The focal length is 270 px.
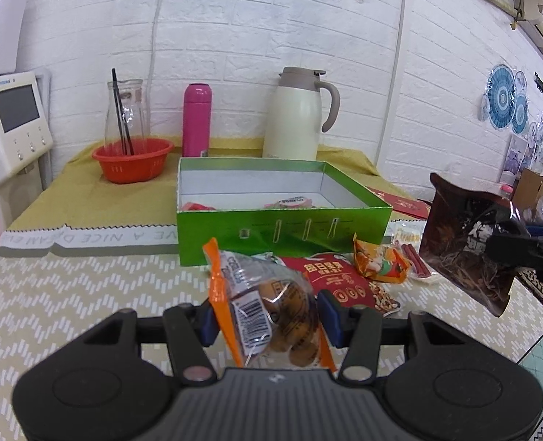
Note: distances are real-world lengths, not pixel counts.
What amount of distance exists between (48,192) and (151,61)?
380 millimetres

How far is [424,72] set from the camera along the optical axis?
0.694 metres

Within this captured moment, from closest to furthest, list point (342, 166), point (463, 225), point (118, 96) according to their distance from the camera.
1. point (463, 225)
2. point (118, 96)
3. point (342, 166)

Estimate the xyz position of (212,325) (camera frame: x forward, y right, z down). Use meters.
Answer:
(0.105, -0.024, 0.043)

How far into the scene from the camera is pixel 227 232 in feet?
0.962

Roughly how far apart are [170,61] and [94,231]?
17.63 inches

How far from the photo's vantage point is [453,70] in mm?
707

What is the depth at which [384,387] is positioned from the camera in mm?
51

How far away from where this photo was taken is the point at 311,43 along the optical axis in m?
0.598

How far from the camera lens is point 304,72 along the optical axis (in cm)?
54.0

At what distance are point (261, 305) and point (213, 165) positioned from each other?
384mm

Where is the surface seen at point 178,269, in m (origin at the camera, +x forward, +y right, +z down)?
(0.293, -0.105, 0.055)

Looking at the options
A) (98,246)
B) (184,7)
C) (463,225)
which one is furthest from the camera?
(184,7)

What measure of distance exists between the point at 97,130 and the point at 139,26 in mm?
283

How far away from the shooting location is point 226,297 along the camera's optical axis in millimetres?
115

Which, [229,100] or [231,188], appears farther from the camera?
[229,100]

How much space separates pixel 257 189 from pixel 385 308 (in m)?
0.323

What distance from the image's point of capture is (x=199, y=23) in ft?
1.681

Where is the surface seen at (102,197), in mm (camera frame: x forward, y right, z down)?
(427, -307, -43)

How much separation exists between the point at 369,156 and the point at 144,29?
29.02 inches

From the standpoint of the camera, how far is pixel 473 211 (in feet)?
0.444

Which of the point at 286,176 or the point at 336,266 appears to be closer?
the point at 336,266

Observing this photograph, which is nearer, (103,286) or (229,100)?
(103,286)
